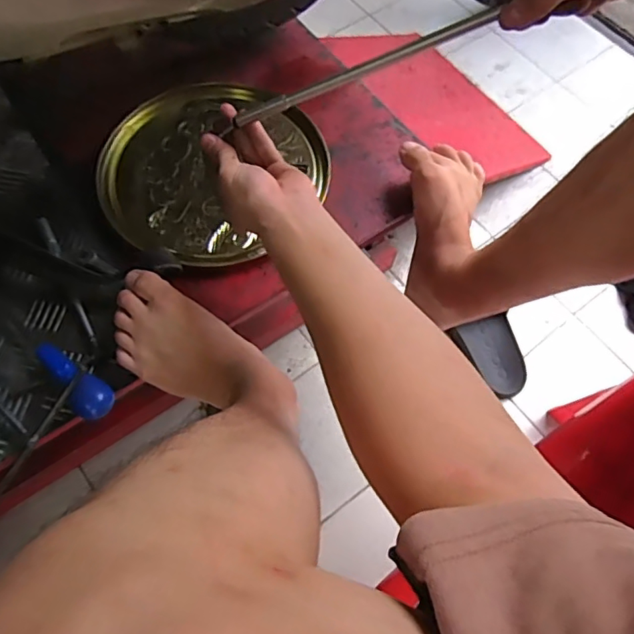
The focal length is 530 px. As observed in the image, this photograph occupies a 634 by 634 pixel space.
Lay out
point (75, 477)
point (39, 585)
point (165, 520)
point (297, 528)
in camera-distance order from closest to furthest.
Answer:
point (39, 585) < point (165, 520) < point (297, 528) < point (75, 477)

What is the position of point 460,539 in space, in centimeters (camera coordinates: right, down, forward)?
(4.8, 7.4, 17.7)

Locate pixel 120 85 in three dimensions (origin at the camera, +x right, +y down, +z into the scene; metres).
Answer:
(-0.259, -0.305, 0.699)

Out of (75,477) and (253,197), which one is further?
(75,477)

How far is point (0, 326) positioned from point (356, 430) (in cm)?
43.7

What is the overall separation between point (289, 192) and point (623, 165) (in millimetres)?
249

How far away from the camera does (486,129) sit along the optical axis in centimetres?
104.9

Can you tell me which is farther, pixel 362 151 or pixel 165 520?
pixel 362 151

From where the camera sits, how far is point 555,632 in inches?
5.79

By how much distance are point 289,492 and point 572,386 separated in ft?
2.54

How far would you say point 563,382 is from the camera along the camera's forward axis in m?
0.89

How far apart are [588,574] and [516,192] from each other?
3.187ft

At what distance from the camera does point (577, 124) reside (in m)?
1.11

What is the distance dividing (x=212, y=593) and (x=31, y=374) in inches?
18.57

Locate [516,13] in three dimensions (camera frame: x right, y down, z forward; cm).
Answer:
(13.5, -20.5, 35.7)

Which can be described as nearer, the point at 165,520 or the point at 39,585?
the point at 39,585

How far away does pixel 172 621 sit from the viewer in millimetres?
108

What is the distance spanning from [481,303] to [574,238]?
13.1cm

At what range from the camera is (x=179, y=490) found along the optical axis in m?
0.20

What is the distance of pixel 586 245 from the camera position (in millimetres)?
430

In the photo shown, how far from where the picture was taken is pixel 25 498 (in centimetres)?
78.2

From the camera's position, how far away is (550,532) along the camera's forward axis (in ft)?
0.60

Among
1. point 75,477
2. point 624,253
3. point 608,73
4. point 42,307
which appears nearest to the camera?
point 624,253
